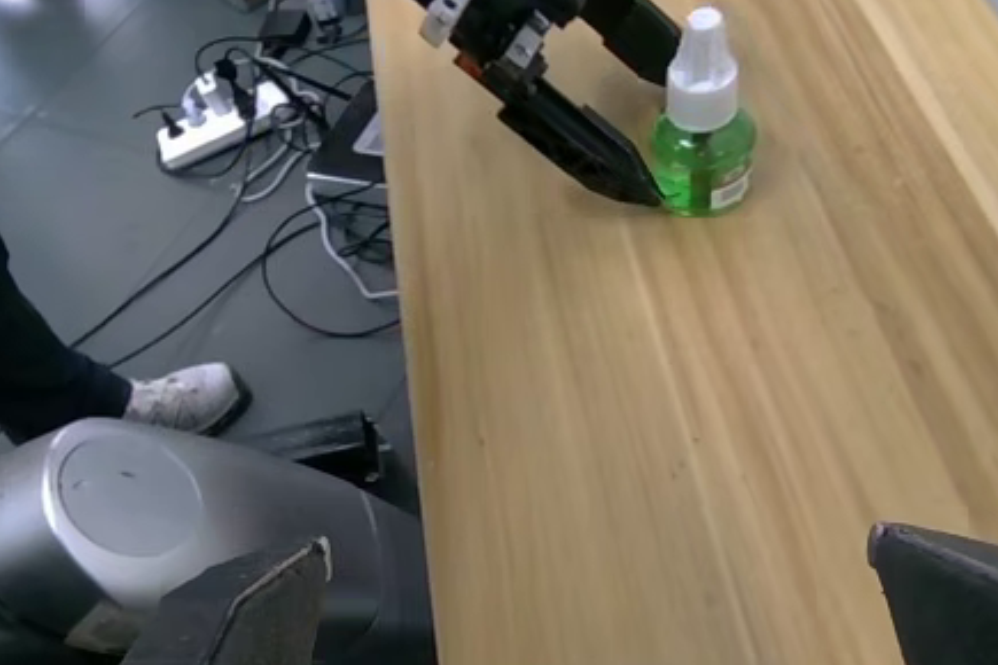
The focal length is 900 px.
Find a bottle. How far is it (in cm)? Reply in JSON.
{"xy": [703, 138], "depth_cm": 37.6}
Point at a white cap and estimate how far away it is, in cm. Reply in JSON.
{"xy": [703, 69], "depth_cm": 35.4}
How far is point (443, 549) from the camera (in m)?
0.348
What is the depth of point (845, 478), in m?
0.340
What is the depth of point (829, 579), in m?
0.321
